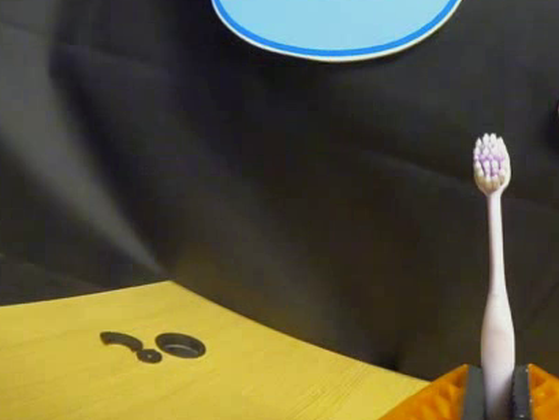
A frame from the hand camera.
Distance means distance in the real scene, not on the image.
Query: Distance between point [554, 287] and point [536, 86] please
No need to be exact. Answer in a sentence.
Result: Point [554, 287] and point [536, 86] sit about 8 in from each other.
Query: Please report the distance between the lens and point [345, 86]. No need to be exact. Answer in a sentence.
Result: Point [345, 86] lies at roughly 16 in from the camera.
Query: Tell me the distance from the viewpoint to point [554, 287]. No need to be exact. Answer in a sentence.
Result: Looking through the camera, point [554, 287] is about 13 in away.
Query: Give me the direct distance from point [345, 86] to point [193, 402]. No need to be exact. Answer in a sentence.
Result: Measured point to point, point [345, 86] and point [193, 402] are 14 in apart.
Query: Ranking point [309, 151] and point [193, 402] by distance from the camera, which comes out farther? Answer in a sentence.
Result: Of point [309, 151] and point [193, 402], the more distant from the viewpoint is point [309, 151].
Query: How far is point [202, 56] from me, looking through this camera? No need to be exact. Answer in a sentence.
Result: The camera is separated from point [202, 56] by 19 in.
Query: What's the camera depth reading for point [459, 360]? No need to be exact. Answer in a sentence.
Result: Point [459, 360] appears at a camera distance of 16 in.
